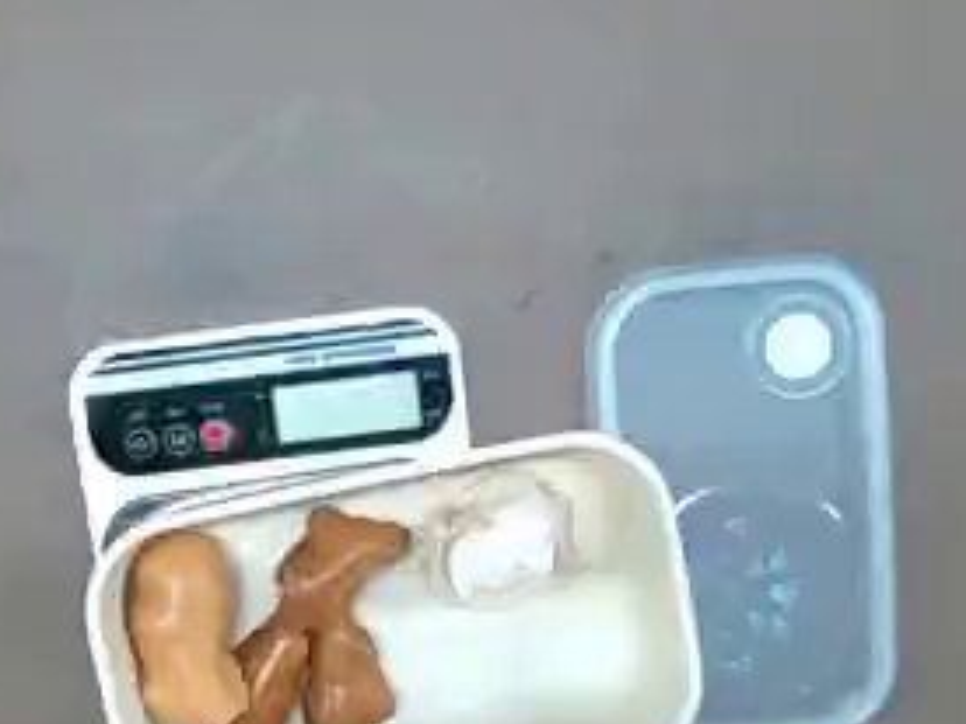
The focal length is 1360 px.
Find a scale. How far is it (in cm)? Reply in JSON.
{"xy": [267, 400], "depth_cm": 51.5}
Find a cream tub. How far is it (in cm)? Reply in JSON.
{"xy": [593, 697], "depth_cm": 50.0}
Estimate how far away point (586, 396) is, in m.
0.532
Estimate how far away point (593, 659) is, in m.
0.505
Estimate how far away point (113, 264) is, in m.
0.524
